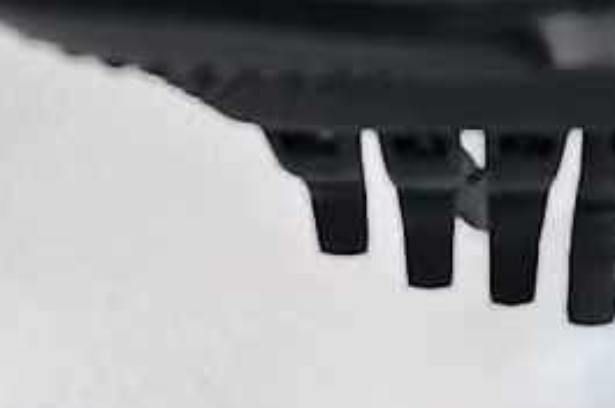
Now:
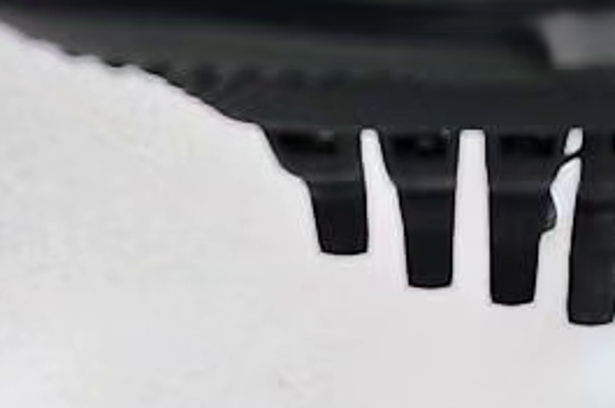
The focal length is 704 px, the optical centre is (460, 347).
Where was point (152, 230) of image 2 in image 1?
[58, 224]
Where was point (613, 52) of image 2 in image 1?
on the gripper
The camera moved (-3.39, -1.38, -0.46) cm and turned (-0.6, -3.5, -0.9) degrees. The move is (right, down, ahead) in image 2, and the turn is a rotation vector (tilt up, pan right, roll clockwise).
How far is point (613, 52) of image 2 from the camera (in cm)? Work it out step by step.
Match in image 1: it moves with the camera, so can't triangulate
Depth ≈ 6.1 cm
